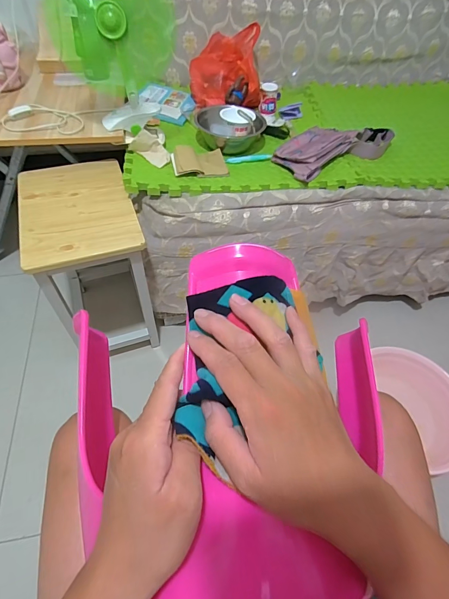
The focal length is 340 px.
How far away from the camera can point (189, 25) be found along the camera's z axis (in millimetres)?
1052

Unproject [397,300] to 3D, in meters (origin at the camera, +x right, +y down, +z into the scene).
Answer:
(0.603, 0.003, 1.173)

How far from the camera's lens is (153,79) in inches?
43.84

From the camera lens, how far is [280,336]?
0.23 meters

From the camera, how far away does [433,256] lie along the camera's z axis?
3.340 ft

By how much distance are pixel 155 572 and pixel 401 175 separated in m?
0.98

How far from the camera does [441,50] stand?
1.28 m

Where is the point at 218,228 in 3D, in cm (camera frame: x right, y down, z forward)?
(-1.3, -16.7, 78.3)

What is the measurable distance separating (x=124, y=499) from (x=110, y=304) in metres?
1.08

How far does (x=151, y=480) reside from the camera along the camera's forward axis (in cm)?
18.7

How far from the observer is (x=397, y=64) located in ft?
4.18

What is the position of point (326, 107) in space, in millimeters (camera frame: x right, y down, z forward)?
(342, -639, 1119)

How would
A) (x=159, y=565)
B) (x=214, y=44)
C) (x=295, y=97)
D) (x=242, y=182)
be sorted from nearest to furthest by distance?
(x=159, y=565) < (x=242, y=182) < (x=214, y=44) < (x=295, y=97)

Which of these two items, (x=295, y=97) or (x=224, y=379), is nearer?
(x=224, y=379)

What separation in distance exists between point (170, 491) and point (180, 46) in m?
1.29

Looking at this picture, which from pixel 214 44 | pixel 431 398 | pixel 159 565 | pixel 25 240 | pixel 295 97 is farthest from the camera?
pixel 295 97

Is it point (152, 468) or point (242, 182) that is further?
point (242, 182)

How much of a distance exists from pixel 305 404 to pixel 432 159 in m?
1.05

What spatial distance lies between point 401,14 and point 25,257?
1.47m

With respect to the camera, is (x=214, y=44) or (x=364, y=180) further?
(x=214, y=44)

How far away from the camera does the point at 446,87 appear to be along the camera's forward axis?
123.2 cm

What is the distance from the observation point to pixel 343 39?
1.18m

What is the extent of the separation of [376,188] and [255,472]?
82.9 centimetres
